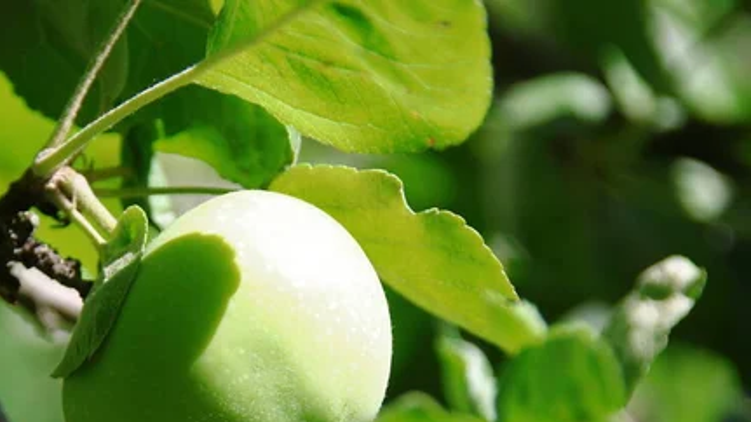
Query: What depth does the camera see the sunlit leaf at column 420, row 250 at?
Result: 29.7 cm
Query: What's the straight distance from the sunlit leaf at column 420, row 250 over to the unripe fruit at column 234, row 363?
Result: 4.0 cm
